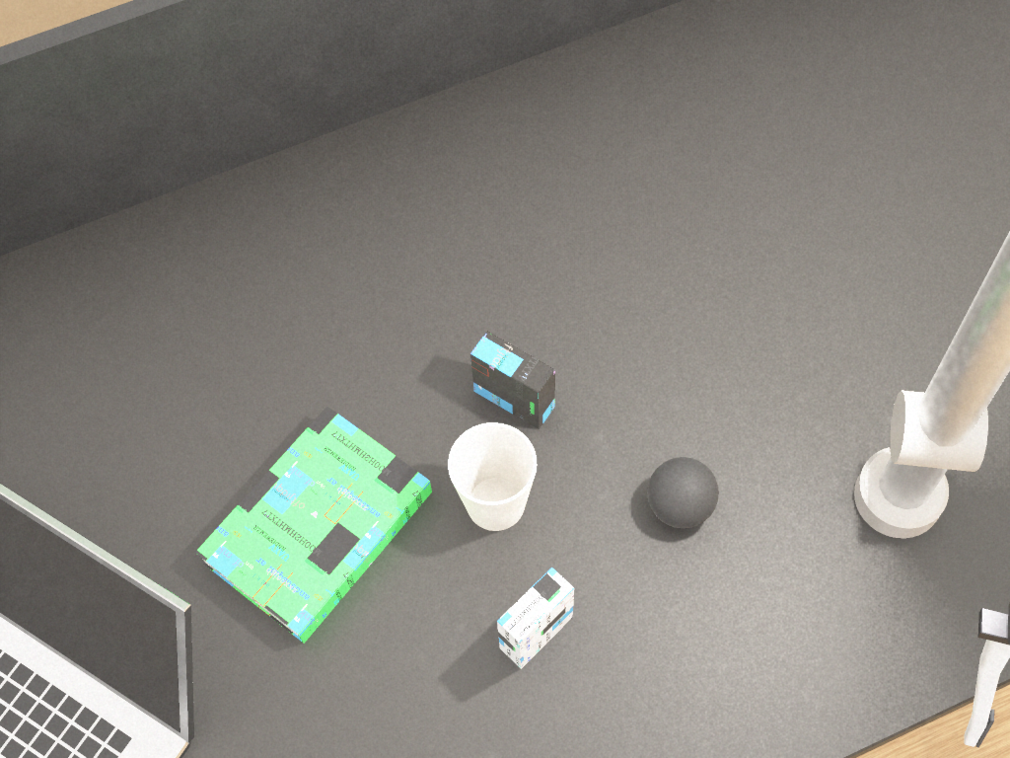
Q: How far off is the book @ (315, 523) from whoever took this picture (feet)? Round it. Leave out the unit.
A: 4
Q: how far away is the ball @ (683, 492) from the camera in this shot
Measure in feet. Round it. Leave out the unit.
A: 4
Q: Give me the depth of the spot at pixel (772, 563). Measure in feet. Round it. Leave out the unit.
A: 4
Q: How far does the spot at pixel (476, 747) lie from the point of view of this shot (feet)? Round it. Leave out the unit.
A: 4
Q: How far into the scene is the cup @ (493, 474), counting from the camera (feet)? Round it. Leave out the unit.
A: 5
